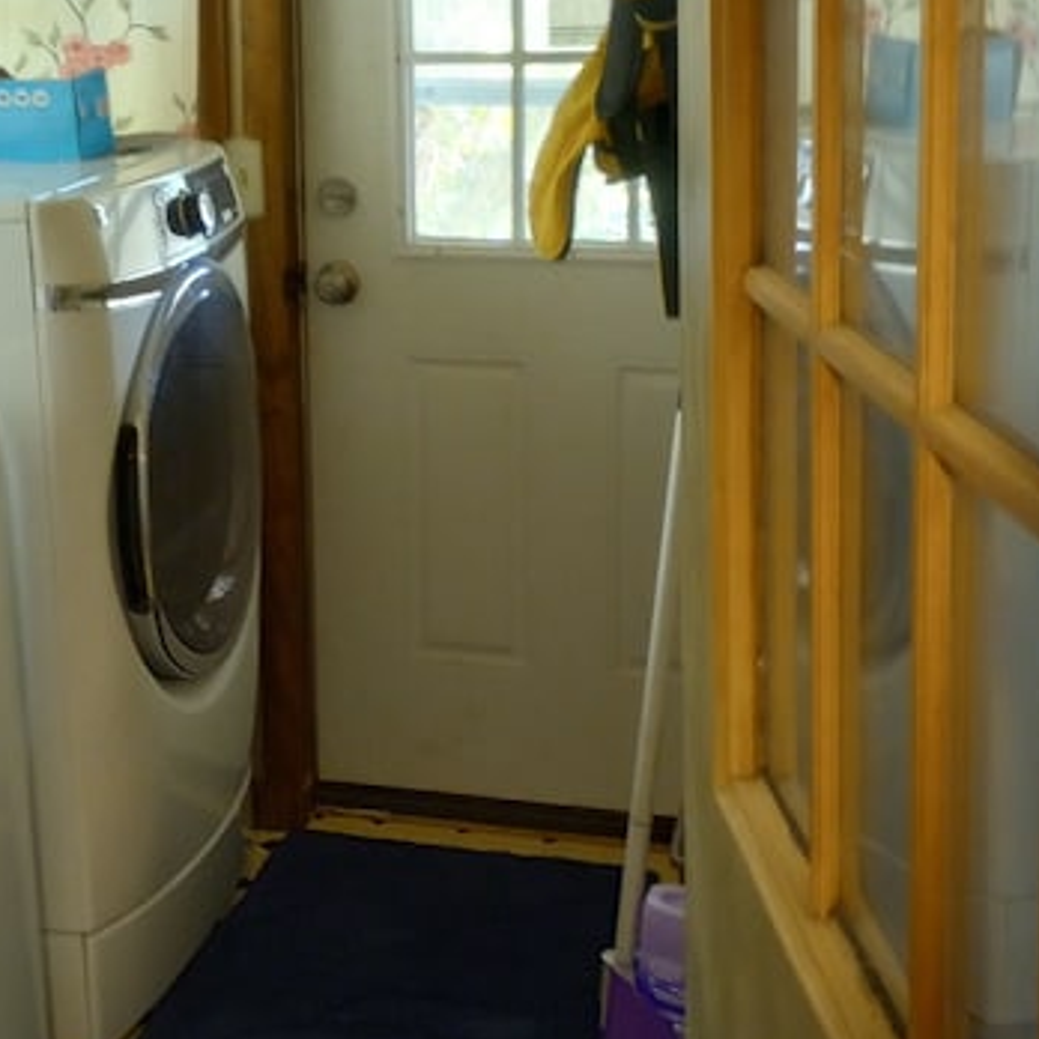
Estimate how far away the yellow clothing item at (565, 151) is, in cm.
208.0
